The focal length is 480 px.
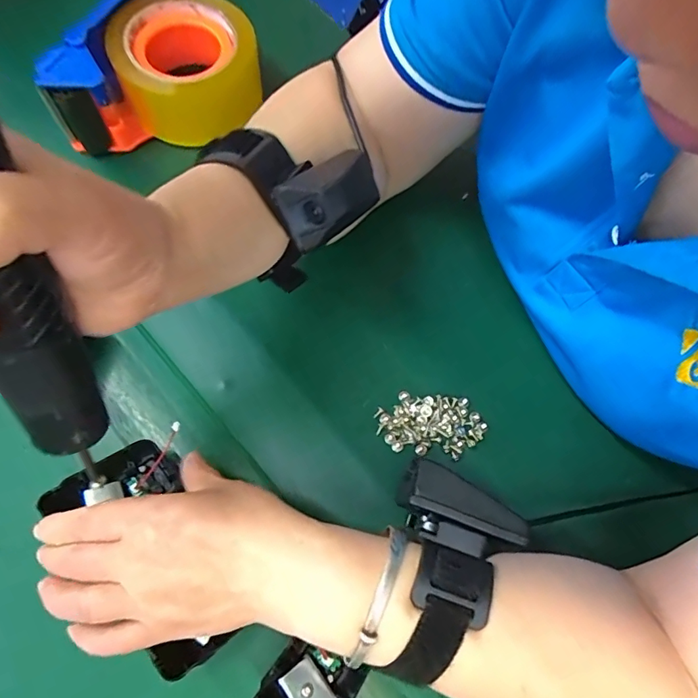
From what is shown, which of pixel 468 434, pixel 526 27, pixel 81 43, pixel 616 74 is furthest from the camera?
pixel 81 43

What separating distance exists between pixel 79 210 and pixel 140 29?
0.305 meters

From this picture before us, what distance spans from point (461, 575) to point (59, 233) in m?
0.205

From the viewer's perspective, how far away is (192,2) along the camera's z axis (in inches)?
15.29

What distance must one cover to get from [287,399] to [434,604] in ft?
0.553

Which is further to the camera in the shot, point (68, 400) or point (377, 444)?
point (377, 444)

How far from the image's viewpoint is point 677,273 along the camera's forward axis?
0.195 meters

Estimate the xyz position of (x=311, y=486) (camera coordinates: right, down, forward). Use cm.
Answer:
(-2.4, 9.0, 30.6)

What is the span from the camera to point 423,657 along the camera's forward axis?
0.201 meters

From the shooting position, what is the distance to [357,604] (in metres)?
0.203

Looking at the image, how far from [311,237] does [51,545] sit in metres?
0.202

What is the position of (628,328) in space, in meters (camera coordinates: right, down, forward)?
(0.153, -0.010, 0.263)

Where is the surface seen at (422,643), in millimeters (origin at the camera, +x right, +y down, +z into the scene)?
(32, 129, 201)

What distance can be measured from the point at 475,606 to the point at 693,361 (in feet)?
0.509

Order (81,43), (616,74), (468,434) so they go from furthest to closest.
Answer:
(81,43) > (468,434) > (616,74)

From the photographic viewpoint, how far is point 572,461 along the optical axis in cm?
31.7

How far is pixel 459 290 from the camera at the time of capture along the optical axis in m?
0.362

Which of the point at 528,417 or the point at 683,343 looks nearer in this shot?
the point at 683,343

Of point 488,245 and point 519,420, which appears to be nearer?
point 519,420

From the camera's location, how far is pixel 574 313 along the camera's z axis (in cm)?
29.1

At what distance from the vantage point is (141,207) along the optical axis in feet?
0.622

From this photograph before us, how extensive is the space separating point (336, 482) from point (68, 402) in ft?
0.536

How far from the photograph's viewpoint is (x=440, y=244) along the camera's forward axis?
0.374 metres
